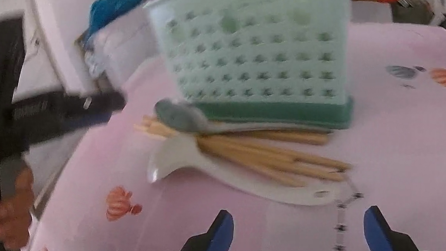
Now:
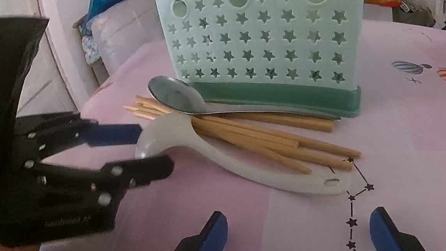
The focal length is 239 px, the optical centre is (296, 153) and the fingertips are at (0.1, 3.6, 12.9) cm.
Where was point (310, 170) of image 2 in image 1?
[303, 183]
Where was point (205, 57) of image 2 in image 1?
[204, 80]
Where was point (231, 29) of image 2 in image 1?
[226, 54]
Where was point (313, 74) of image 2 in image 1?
[305, 92]
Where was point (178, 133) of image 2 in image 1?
[185, 154]
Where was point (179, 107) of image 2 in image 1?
[184, 127]
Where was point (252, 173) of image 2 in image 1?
[251, 188]
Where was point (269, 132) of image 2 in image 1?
[267, 149]
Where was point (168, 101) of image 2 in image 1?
[173, 122]
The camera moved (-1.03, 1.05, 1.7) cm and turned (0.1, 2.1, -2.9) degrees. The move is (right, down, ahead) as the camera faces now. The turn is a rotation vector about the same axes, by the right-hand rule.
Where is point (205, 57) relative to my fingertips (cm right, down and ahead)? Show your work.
In image 1: (204, 80)
Lens distortion: too large to triangulate
Estimated depth ≈ 18.9 cm
Right of the camera ≈ -8.2 cm
Down from the camera ≈ -8.5 cm
Offset = (right, down, depth) − fingertips = (-8.2, -8.5, 18.9) − (0.1, 3.6, 12.9) = (-8.3, -12.1, 6.0) cm
Between the fingers? no
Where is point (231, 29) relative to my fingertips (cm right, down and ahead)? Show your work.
In image 1: (226, 54)
Lens distortion: too large to triangulate
Estimated depth ≈ 16.5 cm
Right of the camera ≈ -5.2 cm
Down from the camera ≈ -9.8 cm
Offset = (right, down, depth) − fingertips = (-5.2, -9.8, 16.5) − (0.1, 3.6, 12.9) = (-5.3, -13.4, 3.6) cm
Between the fingers? no
